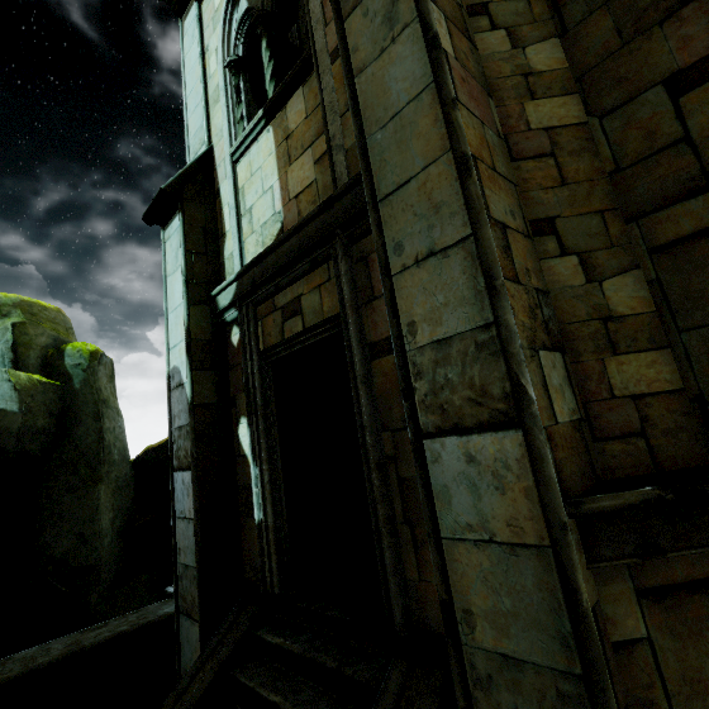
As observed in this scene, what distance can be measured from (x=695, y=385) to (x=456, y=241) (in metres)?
1.74

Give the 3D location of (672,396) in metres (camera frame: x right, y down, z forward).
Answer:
(1.99, 0.26, 2.61)

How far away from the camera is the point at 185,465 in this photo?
16.8 feet

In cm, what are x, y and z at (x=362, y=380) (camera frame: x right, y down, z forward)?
(7, 21, 345)

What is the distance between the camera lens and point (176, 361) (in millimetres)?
5500

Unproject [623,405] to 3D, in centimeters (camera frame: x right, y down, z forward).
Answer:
(168, 31, 260)

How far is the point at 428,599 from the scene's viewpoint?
3.09 metres

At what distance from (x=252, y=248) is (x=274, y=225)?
529mm

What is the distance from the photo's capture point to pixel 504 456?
2.16 meters

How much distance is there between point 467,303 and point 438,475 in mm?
1025

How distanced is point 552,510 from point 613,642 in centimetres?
70

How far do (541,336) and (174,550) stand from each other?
5.07 m

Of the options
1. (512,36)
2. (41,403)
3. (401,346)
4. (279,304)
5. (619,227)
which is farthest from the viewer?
(41,403)

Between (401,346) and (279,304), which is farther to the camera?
(279,304)

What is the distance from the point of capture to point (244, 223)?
533 cm

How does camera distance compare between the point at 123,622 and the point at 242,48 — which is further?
the point at 242,48

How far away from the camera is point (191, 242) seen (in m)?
5.56

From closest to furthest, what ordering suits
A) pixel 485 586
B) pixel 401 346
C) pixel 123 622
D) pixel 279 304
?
pixel 485 586 < pixel 401 346 < pixel 279 304 < pixel 123 622

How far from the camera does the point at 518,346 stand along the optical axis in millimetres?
2113

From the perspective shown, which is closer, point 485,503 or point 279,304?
point 485,503

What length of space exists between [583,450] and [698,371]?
36.4 inches

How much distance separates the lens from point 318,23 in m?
4.26

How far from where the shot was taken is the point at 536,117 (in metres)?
3.04
